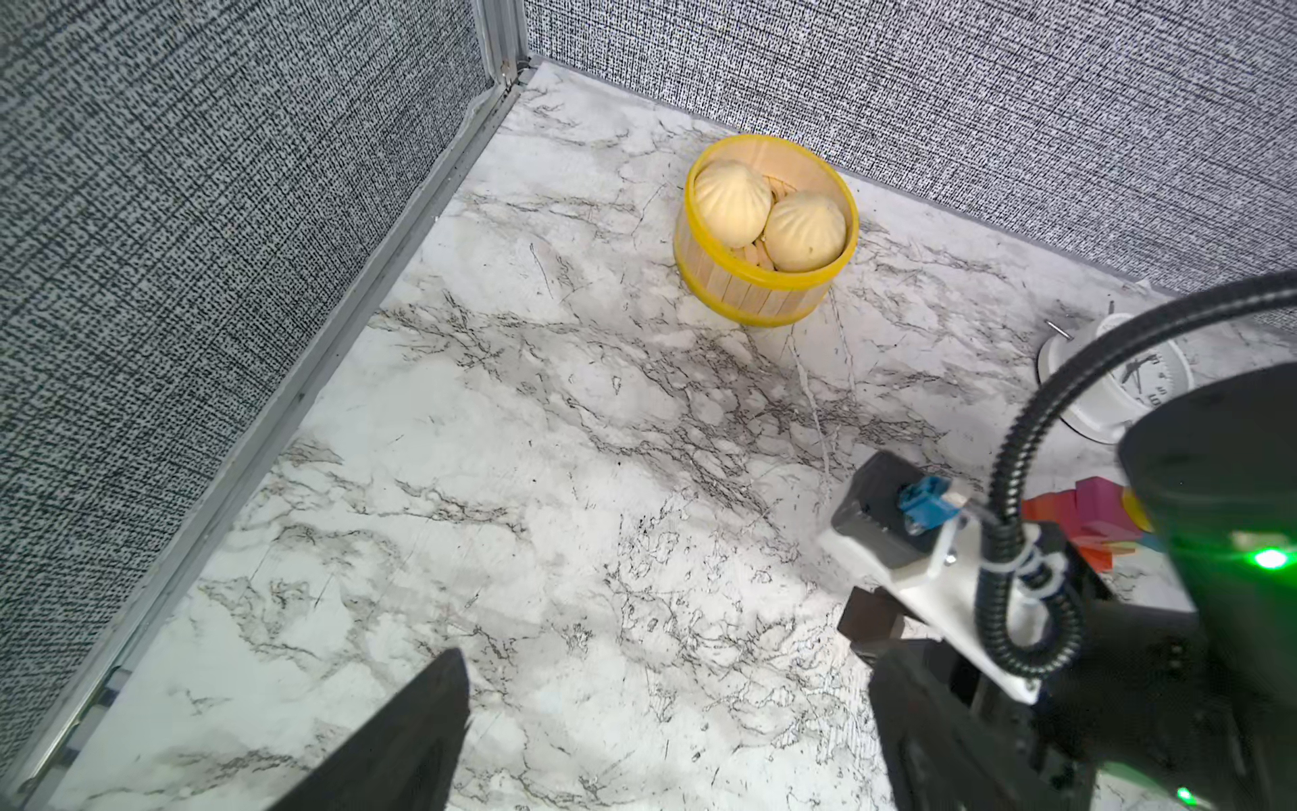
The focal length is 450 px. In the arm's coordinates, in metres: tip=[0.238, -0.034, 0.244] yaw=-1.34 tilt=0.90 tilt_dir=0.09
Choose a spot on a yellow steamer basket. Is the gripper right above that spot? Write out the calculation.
Yellow steamer basket: pixel (758, 297)
Spot straight below the gripper: (604, 647)
Offset right in the picture ≈ 0.121 m
Offset up in the picture ≈ 0.258 m
Picture right, in the arm's axes = (cos(yaw), sin(yaw)) = (cos(-1.34), sin(-1.34)) = (0.229, -0.973)
Picture up, in the arm's axes = (-sin(yaw), cos(yaw)) = (0.973, 0.229)
Move = offset right × picture right + offset up × picture up = 0.121 × (0.229, -0.973) + 0.258 × (0.973, 0.229) = (0.279, -0.059) m
Goal = tip + move = (0.238, -0.034) + (0.279, -0.059) = (0.517, -0.093) m
Length of the move = √(0.279² + (-0.059)²) = 0.285 m
Lined up (within 0.02 m)? 0.285 ≥ 0.02, so no
